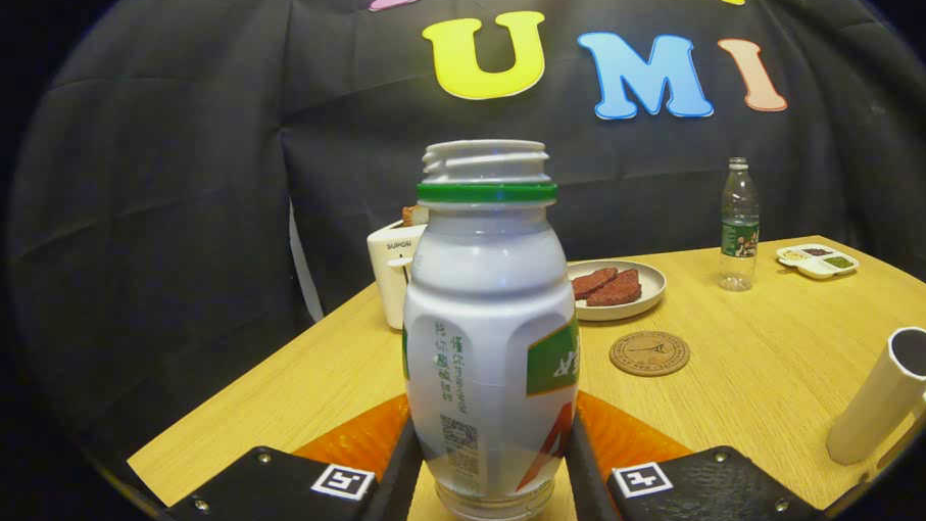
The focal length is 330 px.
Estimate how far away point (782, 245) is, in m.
0.55
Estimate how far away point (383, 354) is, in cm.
37.6
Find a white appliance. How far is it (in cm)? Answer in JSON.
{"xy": [392, 273], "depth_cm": 40.3}
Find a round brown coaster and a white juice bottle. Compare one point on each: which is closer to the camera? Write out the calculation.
Round brown coaster: at (648, 352), depth ≈ 30.7 cm
White juice bottle: at (489, 327), depth ≈ 7.8 cm
Comparison: 7.8 < 30.7
Closer to the camera: white juice bottle
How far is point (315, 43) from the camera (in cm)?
64.4
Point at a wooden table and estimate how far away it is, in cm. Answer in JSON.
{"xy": [753, 389], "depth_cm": 21.0}
